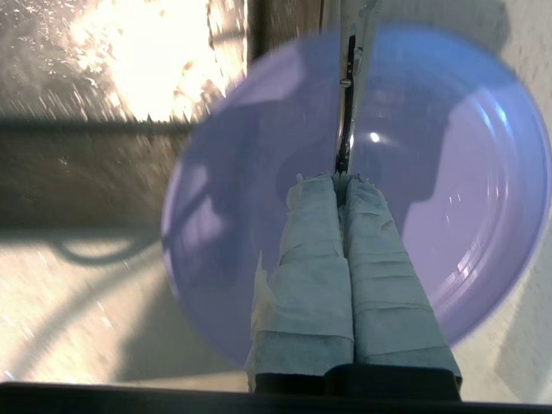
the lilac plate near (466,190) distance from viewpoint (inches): 8
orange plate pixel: orange plate not visible
